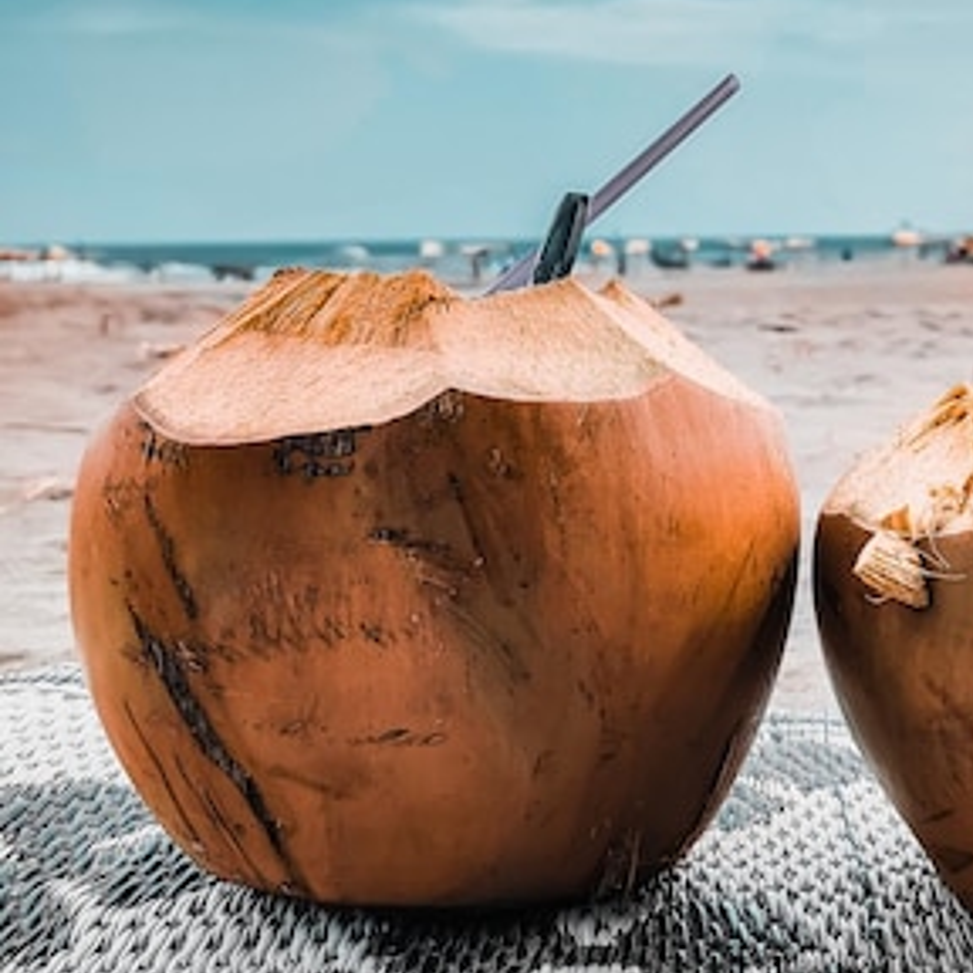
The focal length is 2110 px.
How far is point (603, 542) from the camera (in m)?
0.49
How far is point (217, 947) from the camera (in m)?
0.52
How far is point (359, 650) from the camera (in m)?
0.48
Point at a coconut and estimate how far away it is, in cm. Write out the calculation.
Position in the image: (437, 589)
Endpoints: (72, 609), (795, 562)
Apparent span = √((795 − 72)² + (609 − 562)²) = 725 px
True span ≈ 17.0 cm
Distance from the camera = focal length × true span / apparent span = 2110 × 17.0 / 725 = 49.5 cm
